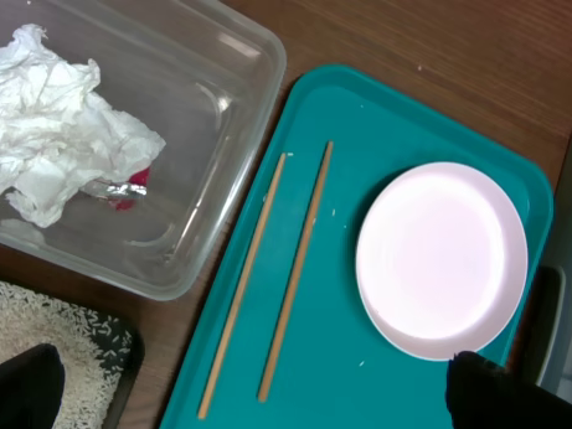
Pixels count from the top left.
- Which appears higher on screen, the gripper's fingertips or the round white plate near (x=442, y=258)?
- The round white plate near (x=442, y=258).
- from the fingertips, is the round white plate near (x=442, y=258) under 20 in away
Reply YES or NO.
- YES.
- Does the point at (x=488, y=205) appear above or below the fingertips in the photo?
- Above.
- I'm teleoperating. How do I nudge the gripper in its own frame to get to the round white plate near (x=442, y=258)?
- Right: 7.2 in / down: 5.2 in / forward: 10.6 in.
